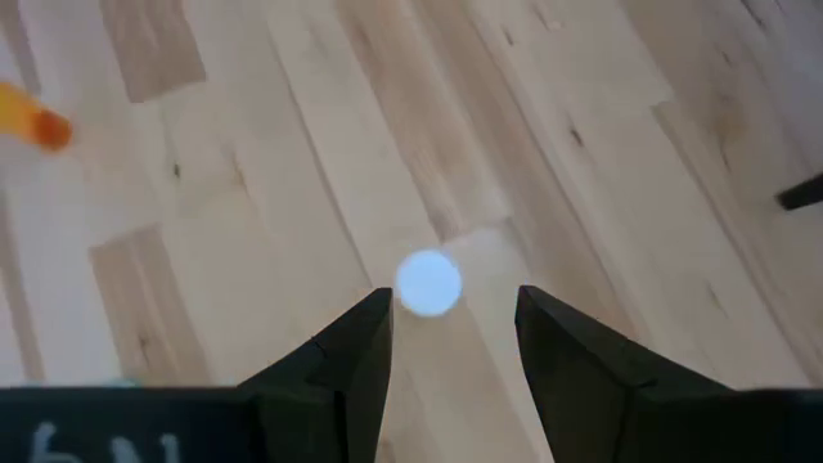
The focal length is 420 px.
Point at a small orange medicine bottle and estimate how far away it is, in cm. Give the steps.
Position in the image: (32, 122)
Opposite edges: (23, 140), (38, 103)
Span in the image = √((38 - 23)² + (140 - 103)²) = 40 px
True span ≈ 2.1 cm
Distance from the camera = focal length × true span / span in the image = 420 × 2.1 / 40 = 22.1 cm
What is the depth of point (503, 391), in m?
0.217
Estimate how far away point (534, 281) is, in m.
0.231
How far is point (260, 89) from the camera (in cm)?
24.6
